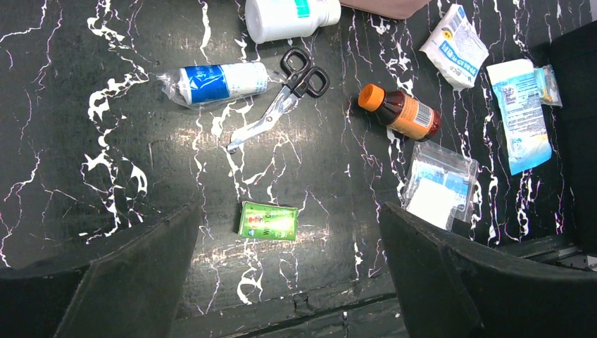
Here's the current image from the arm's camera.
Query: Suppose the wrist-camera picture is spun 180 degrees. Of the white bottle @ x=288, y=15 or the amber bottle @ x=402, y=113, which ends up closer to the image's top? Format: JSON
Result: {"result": "the amber bottle"}
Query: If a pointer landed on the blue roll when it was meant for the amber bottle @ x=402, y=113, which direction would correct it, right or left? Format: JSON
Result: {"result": "right"}
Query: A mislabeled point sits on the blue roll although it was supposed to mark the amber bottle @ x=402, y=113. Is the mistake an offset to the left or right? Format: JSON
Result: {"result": "left"}
